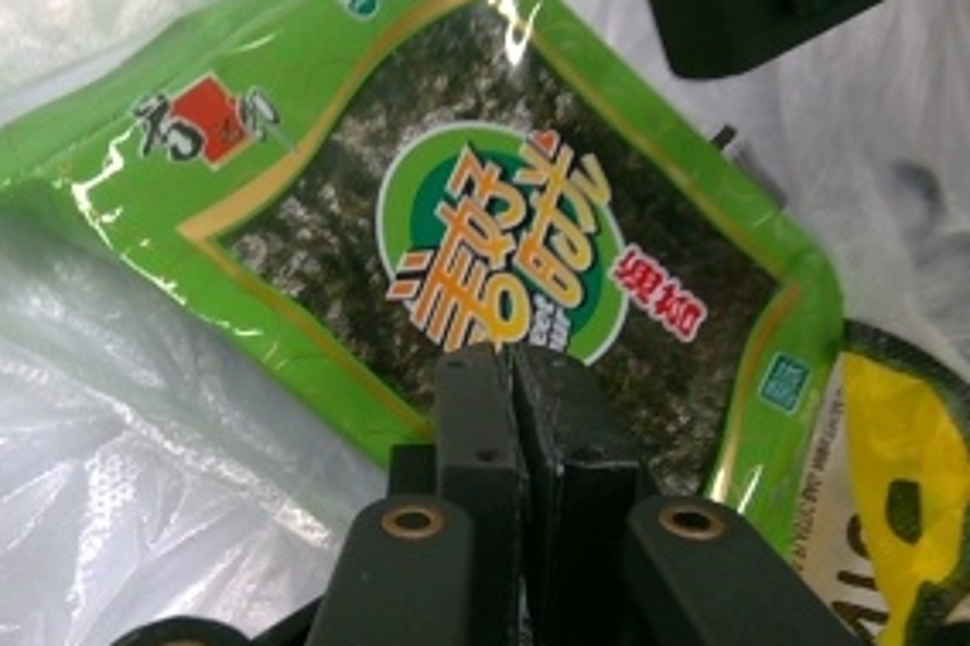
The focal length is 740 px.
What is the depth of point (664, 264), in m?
0.14
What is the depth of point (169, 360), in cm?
12.3
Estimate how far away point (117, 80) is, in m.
0.12
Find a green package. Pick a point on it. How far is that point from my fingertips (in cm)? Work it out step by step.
Where the fingertips would meet: pixel (496, 410), depth ≈ 11.2 cm
Green package: pixel (384, 165), depth ≈ 12.7 cm
Forward = object depth - fingertip depth = 12.7 - 11.2 = 1.5 cm
Right of the fingertips ≈ -1.8 cm
Down from the fingertips ≈ -4.2 cm
Total distance = √(forward² + right² + down²) = √(1.5² + (-1.8)² + (-4.2)²) = 4.8 cm
